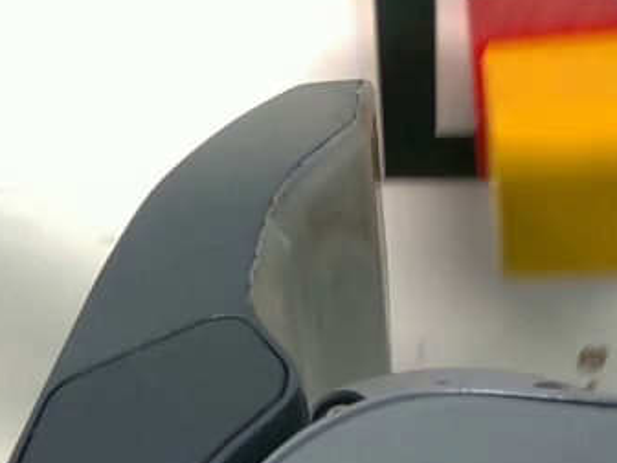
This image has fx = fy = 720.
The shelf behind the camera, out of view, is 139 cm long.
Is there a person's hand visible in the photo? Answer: No, there is no hand in view.
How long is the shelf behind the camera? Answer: The shelf behind the camera is 139 cm long.
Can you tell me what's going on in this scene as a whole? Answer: This is a close-up from a gripper's camera, with a dark grey finger that has a paler, worn inner face filling much of the left and middle. To the right are a blurry yellow-orange block, something red behind it and part of a black outline, all over a bright whitish surface with a few dark smudges.
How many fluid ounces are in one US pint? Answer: There are 16 US fluid ounces in one US pint.
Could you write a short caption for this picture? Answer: A grey gripper finger reaches over a pale surface beside brightly coloured blocks.
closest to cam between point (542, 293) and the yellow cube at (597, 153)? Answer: the yellow cube at (597, 153)
